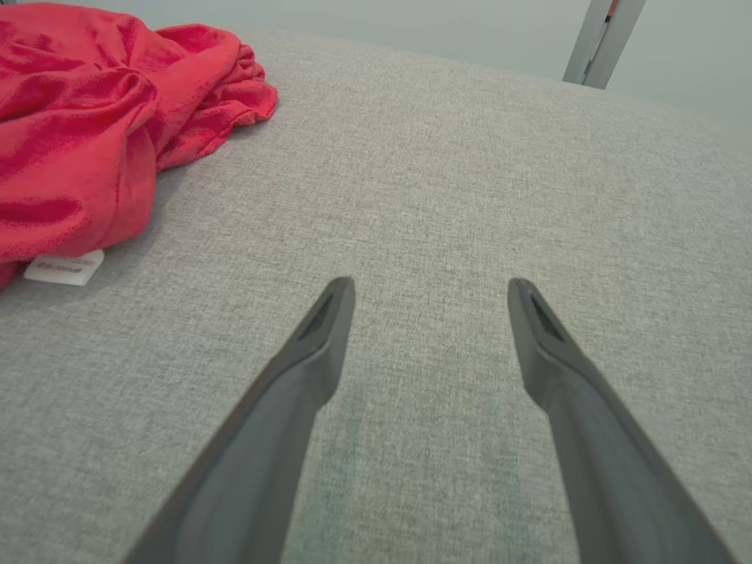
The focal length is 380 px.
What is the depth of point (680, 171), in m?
0.249
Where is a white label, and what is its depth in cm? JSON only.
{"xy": [63, 269], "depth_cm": 14.7}
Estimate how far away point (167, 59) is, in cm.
21.1
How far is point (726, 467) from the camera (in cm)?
13.2
